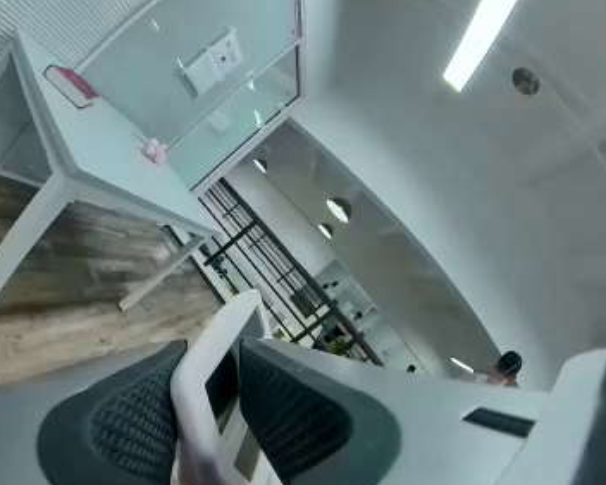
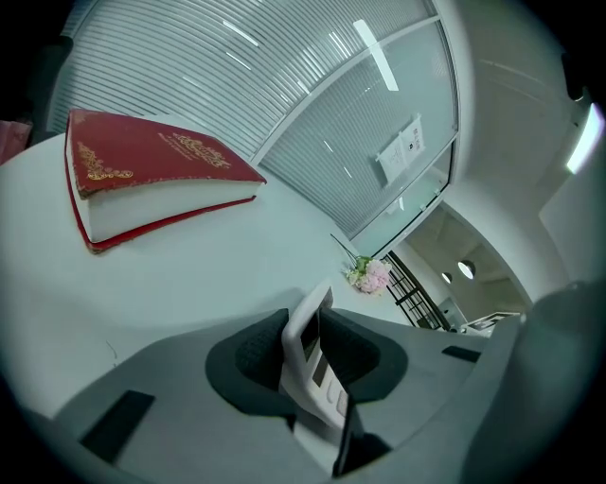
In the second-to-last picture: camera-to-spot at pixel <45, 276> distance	86 cm
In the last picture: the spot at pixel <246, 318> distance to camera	11 cm
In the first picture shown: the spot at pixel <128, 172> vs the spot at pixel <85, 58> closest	the spot at pixel <128, 172>
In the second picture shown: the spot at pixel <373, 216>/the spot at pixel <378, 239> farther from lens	the spot at pixel <378, 239>
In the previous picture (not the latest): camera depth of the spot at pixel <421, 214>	318 cm
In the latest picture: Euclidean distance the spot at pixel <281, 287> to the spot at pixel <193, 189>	15 cm
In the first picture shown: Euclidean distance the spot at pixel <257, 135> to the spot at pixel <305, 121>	66 cm
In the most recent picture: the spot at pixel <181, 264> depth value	10 cm
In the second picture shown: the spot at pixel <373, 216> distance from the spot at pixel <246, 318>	143 cm
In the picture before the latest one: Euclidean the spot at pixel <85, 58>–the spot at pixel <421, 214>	347 cm
